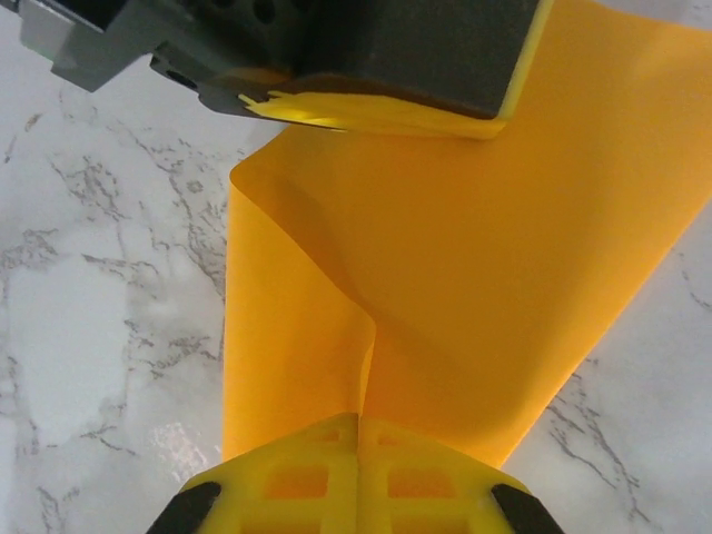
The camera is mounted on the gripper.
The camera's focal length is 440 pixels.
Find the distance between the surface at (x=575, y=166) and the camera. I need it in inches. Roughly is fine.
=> 4 in.
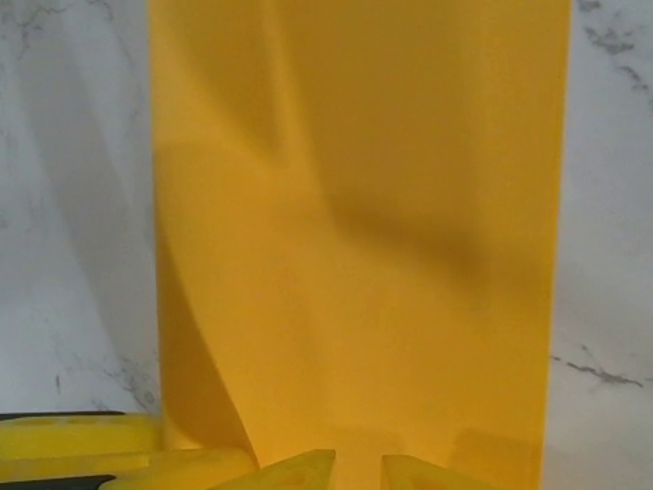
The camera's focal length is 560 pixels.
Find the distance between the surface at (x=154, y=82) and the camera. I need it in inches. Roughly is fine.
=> 6 in.
